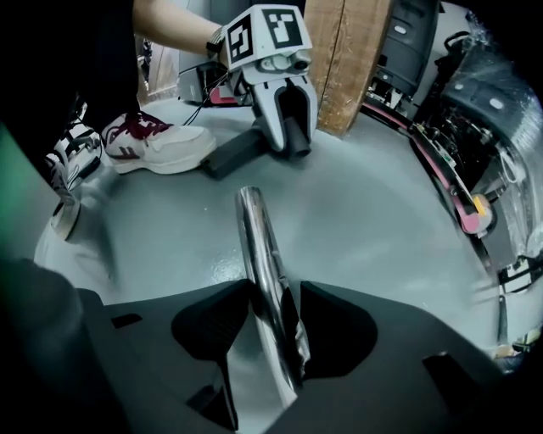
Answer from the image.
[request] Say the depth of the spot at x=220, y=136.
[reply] It's 24.6 centimeters away.
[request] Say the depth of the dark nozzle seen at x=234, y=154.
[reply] It's 16.8 centimeters away.
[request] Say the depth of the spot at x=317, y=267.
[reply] It's 12.4 centimeters away.
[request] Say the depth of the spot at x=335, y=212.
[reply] It's 15.9 centimeters away.
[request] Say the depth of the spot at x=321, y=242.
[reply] It's 13.8 centimeters away.
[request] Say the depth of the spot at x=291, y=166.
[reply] It's 19.6 centimeters away.
